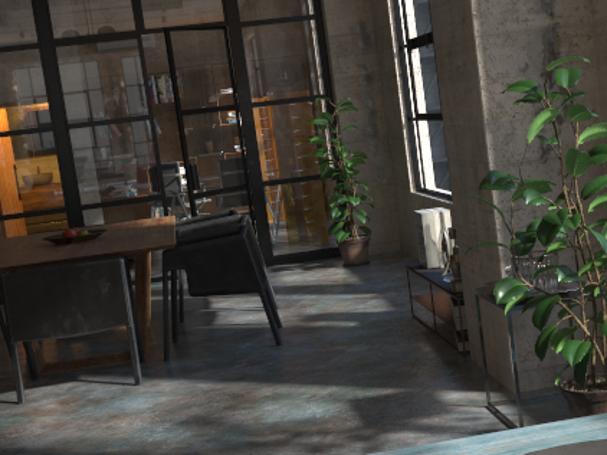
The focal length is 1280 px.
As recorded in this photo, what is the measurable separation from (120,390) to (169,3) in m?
5.64

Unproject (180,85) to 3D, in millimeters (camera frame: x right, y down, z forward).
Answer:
(-1091, -1269, 11796)

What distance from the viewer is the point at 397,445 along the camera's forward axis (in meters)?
5.44

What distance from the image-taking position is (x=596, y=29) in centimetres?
590

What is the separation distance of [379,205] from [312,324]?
3.68 metres

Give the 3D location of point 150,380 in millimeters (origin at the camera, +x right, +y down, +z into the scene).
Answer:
(-895, 906, 7637)

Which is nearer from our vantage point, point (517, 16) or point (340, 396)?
point (517, 16)

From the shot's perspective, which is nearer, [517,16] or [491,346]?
[517,16]

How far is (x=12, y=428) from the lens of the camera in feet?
22.6

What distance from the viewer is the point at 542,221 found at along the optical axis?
4.76 meters

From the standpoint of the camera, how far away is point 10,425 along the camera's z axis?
22.8 feet

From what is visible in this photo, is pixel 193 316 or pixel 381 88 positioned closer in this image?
pixel 193 316

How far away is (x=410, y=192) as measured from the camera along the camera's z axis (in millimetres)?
11408

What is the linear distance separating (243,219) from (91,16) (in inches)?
148

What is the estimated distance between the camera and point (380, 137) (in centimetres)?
1228

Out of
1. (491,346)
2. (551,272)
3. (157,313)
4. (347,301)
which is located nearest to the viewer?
(551,272)

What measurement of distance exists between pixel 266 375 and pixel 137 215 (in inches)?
208

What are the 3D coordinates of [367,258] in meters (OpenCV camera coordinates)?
(0.59, 0.28, 11.70)

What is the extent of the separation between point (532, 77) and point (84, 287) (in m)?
3.03

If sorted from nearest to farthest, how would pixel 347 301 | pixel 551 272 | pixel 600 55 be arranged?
pixel 551 272, pixel 600 55, pixel 347 301

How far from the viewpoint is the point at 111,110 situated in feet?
40.2

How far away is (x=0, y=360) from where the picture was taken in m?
9.09

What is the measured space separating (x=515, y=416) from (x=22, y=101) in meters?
7.68
